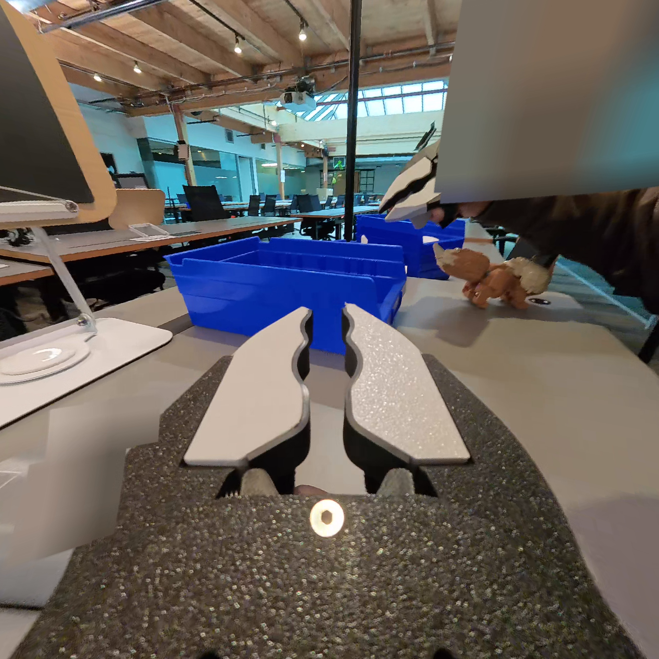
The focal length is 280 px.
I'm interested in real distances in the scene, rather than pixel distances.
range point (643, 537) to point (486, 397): 13 cm
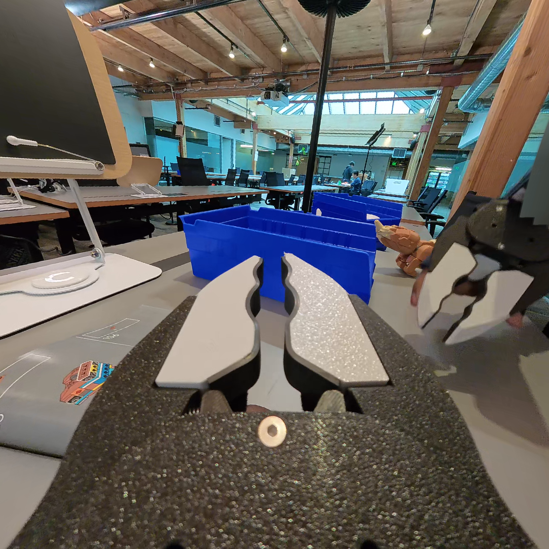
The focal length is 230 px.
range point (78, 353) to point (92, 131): 36 cm
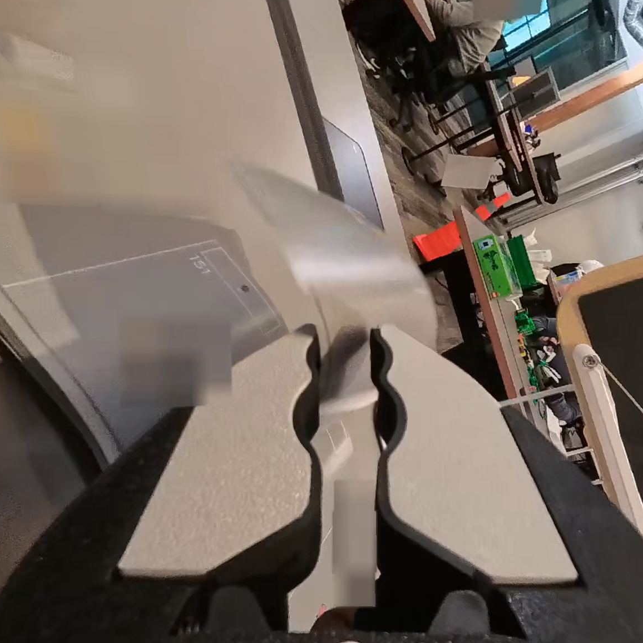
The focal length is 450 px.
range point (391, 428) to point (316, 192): 10 cm
